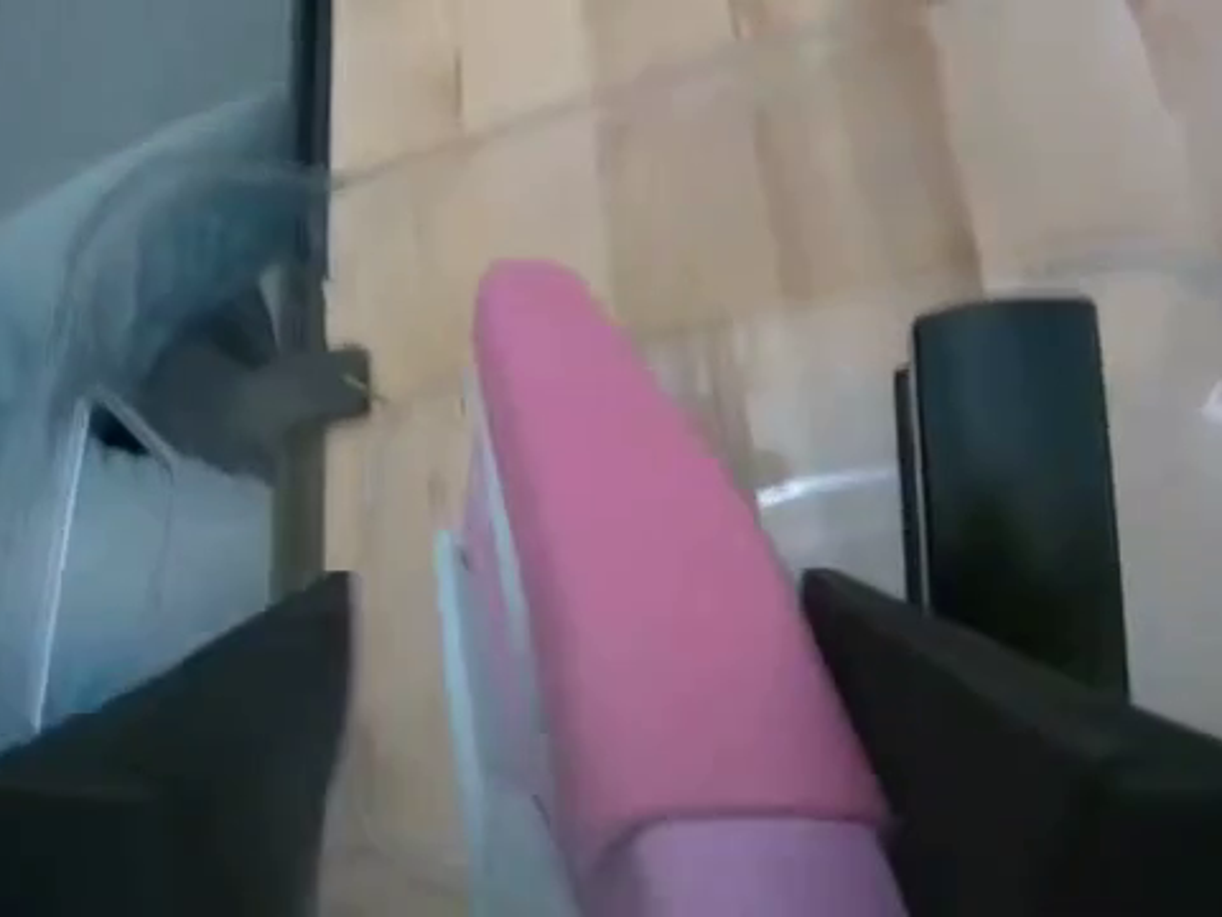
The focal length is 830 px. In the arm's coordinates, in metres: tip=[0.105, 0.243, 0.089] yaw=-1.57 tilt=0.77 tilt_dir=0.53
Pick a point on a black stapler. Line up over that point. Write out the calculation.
Black stapler: at (1006, 472)
Going straight down, the gripper lands at: (737, 651)
Offset right in the image ~ 0.055 m
Offset up in the image ~ 0.021 m
Image right, in the arm's axes = (cos(yaw), sin(yaw)) = (cos(-1.57), sin(-1.57)) = (0.001, -1.000)
Image up, in the arm's axes = (-sin(yaw), cos(yaw)) = (1.000, 0.001)
Move = offset right * image right + offset up * image up = 0.055 * (0.001, -1.000) + 0.021 * (1.000, 0.001) = (0.021, -0.055) m
New position = tip + move = (0.105, 0.243) + (0.021, -0.055) = (0.126, 0.188) m
Length of the move = sqrt(0.021**2 + (-0.055)**2) = 0.059 m
Lined up before the move (within 0.02 m)? 0.059 >= 0.02, so no
